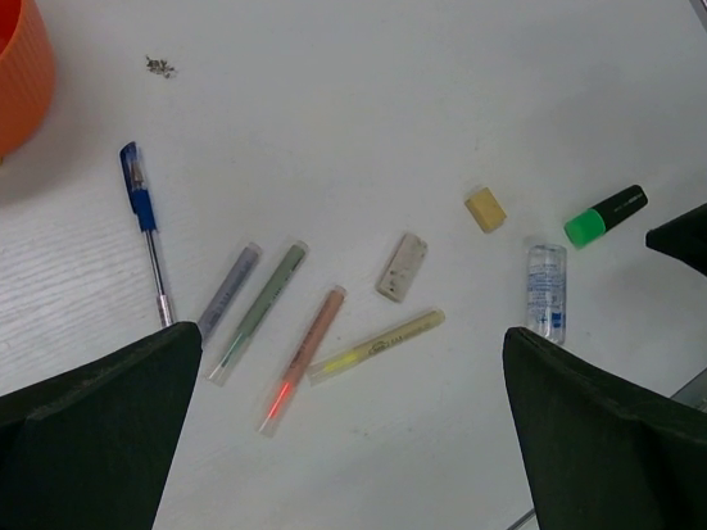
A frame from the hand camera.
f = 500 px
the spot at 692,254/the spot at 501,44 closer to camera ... the spot at 692,254
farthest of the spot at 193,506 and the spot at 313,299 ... the spot at 313,299
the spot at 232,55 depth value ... 40.2 centimetres
